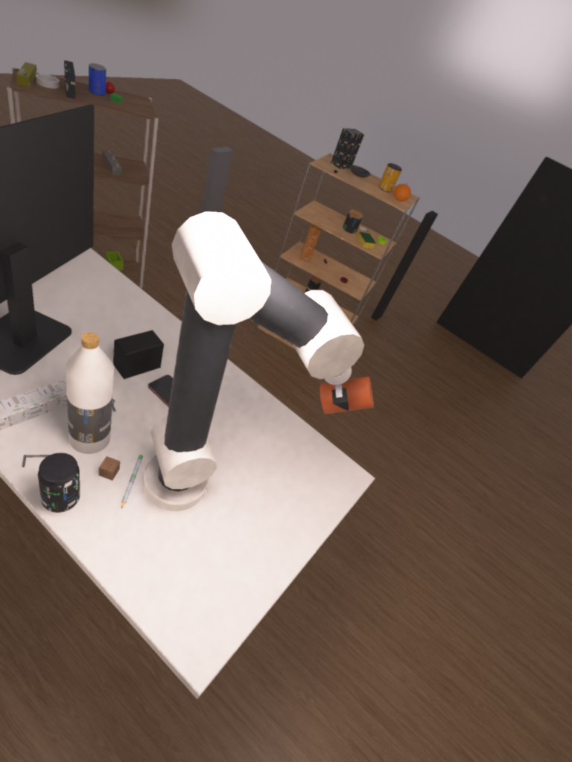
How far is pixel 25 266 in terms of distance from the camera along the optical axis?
1053 mm

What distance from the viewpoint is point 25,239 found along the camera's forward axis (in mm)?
1054

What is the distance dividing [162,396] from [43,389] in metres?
0.276

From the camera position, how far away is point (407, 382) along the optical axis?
2911 millimetres

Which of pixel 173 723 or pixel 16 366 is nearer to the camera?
pixel 16 366

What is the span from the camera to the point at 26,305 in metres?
1.117

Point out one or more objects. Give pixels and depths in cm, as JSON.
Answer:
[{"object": "bottle", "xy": [89, 396], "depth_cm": 90.2}, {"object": "pen", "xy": [132, 480], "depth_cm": 100.9}]

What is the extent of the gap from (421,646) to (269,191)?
3.868 metres

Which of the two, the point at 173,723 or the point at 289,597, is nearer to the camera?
the point at 173,723

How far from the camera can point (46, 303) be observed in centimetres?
132.3

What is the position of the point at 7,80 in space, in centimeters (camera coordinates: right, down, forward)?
(-263.1, -284.3, 435.1)

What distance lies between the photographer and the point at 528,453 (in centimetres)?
276.8

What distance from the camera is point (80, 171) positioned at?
1.132m

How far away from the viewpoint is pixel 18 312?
1102mm

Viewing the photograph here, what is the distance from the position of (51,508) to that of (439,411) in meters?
2.352

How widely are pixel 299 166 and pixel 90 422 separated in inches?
188.97

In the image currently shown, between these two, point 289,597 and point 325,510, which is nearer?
point 325,510

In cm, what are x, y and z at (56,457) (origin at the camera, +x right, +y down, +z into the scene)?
(-43.9, 14.6, 88.1)
